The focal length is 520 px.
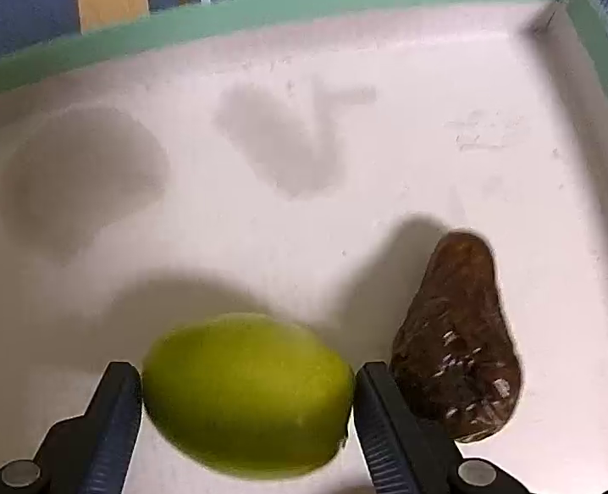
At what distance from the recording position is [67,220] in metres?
0.148

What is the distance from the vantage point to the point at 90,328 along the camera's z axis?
0.142 meters

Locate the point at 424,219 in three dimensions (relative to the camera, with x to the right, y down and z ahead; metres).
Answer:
(0.036, -0.008, 0.151)

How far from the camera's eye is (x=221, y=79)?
159mm

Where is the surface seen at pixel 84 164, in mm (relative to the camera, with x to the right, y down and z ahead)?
(-69, -26, 152)

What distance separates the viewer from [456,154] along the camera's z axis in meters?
0.155

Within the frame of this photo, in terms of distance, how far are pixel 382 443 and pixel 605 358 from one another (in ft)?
0.306

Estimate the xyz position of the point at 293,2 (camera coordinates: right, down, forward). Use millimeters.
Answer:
(-2, -71, 139)

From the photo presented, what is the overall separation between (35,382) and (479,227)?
0.464 feet

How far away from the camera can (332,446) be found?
0.346 ft

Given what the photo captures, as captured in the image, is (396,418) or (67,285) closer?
(396,418)

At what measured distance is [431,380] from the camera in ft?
0.374

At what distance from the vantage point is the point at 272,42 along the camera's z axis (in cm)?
15.3

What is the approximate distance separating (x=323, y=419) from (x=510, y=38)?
0.471 feet

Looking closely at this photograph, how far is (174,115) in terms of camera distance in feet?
0.512

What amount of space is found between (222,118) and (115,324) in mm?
71

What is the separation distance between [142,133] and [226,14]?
0.046 meters

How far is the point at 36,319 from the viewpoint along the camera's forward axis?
0.465 feet

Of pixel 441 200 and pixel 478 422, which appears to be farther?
pixel 441 200

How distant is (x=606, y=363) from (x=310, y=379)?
10.3 cm

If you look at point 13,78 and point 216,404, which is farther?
point 13,78
